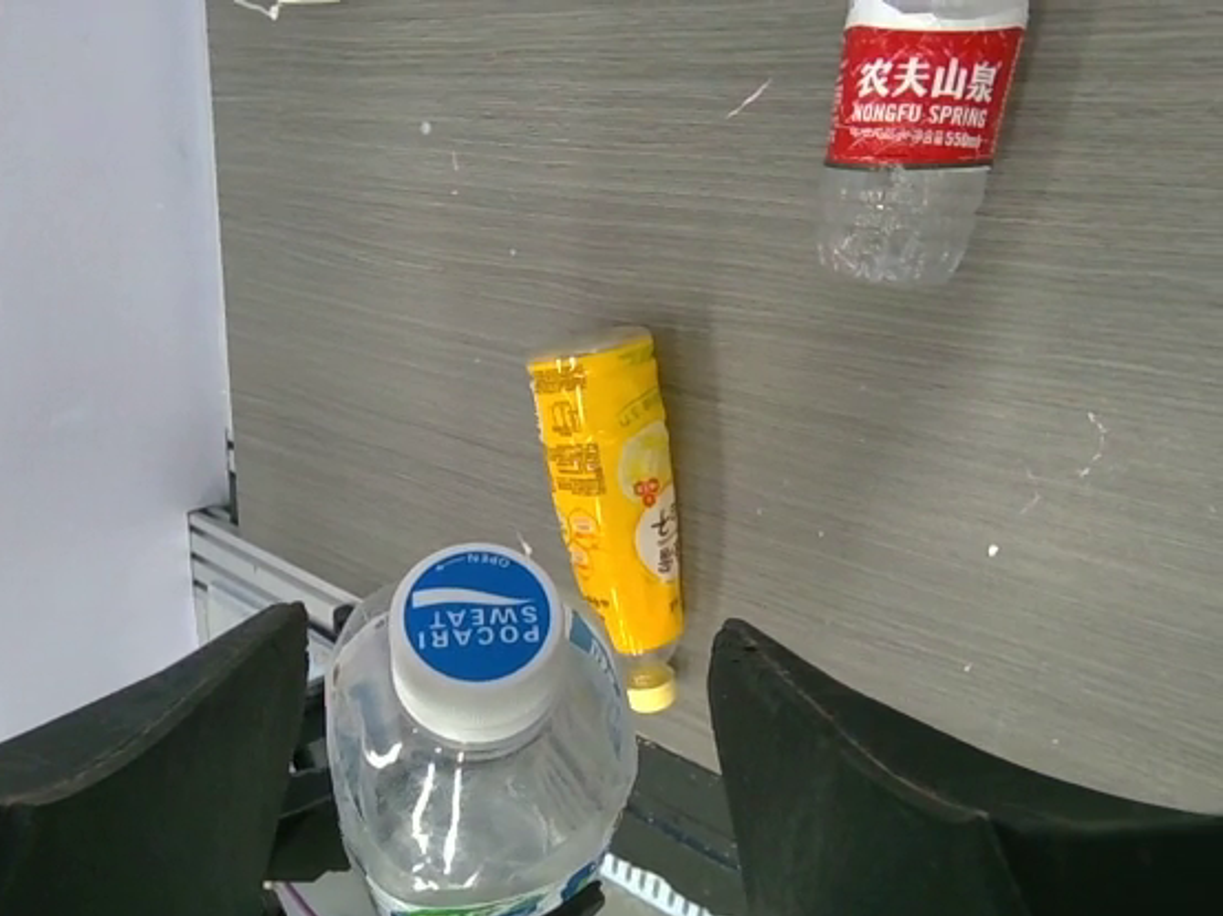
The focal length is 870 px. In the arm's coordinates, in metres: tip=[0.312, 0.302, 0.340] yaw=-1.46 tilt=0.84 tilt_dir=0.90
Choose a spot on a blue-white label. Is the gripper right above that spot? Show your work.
Blue-white label: at (475, 608)
Where the gripper would land: (503, 633)
Offset right in the picture ≈ -0.003 m
Offset up in the picture ≈ 0.005 m
Picture right, in the arm's axes = (cos(yaw), sin(yaw)) = (cos(-1.46), sin(-1.46)) = (0.111, -0.994)
Picture up, in the arm's axes = (-sin(yaw), cos(yaw)) = (0.994, 0.111)
Move = offset right × picture right + offset up × picture up = -0.003 × (0.111, -0.994) + 0.005 × (0.994, 0.111) = (0.005, 0.004) m
Target = tip + move = (0.312, 0.302) + (0.005, 0.004) = (0.317, 0.306) m
Distance to move = √(0.005² + 0.004²) = 0.006 m
Lined up (within 0.02 m)? 0.006 < 0.02, so yes
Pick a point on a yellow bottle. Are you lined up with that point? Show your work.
Yellow bottle: at (597, 396)
Where the gripper would land: (503, 633)
Offset right in the picture ≈ -0.153 m (as if seen from straight overhead; perspective puts the point's pixel right of the landing spot)
Offset up in the picture ≈ -0.009 m (as if seen from straight overhead; perspective puts the point's pixel above the landing spot)
Picture right, in the arm's axes = (cos(yaw), sin(yaw)) = (cos(-1.46), sin(-1.46)) = (0.111, -0.994)
Picture up, in the arm's axes = (-sin(yaw), cos(yaw)) = (0.994, 0.111)
Move = offset right × picture right + offset up × picture up = -0.153 × (0.111, -0.994) + (-0.009) × (0.994, 0.111) = (-0.026, 0.151) m
Target = tip + move = (0.312, 0.302) + (-0.026, 0.151) = (0.286, 0.453) m
Distance to move = √((-0.026)² + 0.151²) = 0.153 m
Lined up (within 0.02 m)? 0.153 ≥ 0.02, so no
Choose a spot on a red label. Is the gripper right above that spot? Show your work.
Red label: at (921, 93)
Where the gripper would land: (503, 633)
Offset right in the picture ≈ -0.016 m (as if seen from straight overhead; perspective puts the point's pixel right of the landing spot)
Offset up in the picture ≈ 0.118 m
Picture right, in the arm's axes = (cos(yaw), sin(yaw)) = (cos(-1.46), sin(-1.46)) = (0.111, -0.994)
Picture up, in the arm's axes = (-sin(yaw), cos(yaw)) = (0.994, 0.111)
Move = offset right × picture right + offset up × picture up = -0.016 × (0.111, -0.994) + 0.118 × (0.994, 0.111) = (0.116, 0.029) m
Target = tip + move = (0.312, 0.302) + (0.116, 0.029) = (0.428, 0.331) m
Distance to move = √(0.116² + 0.029²) = 0.120 m
Lined up (within 0.02 m)? 0.120 ≥ 0.02, so no
